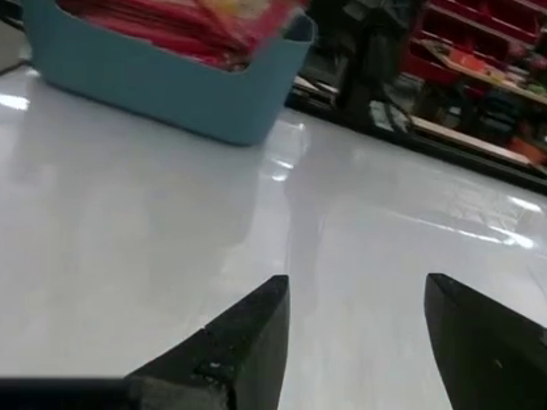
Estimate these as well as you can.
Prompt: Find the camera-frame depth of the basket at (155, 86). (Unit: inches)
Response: 15.7

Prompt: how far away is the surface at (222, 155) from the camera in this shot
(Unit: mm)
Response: 412

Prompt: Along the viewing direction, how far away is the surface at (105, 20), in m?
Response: 0.407

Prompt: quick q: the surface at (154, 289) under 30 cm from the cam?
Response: Yes.

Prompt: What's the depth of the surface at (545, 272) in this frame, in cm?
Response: 40.4

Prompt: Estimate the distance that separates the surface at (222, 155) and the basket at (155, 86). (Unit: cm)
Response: 8.5

